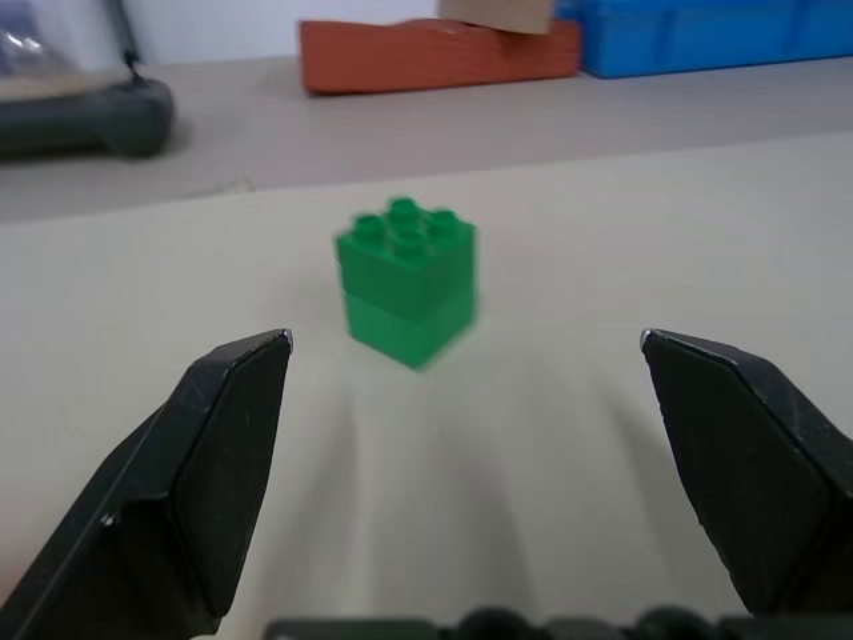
The green cube located at column 404, row 259 — depth? Give it in inches. Just the number.
5.6
How wide does the hand have to open to take the green cube located at column 404, row 259? Give it in inches. Just the number.
1.6
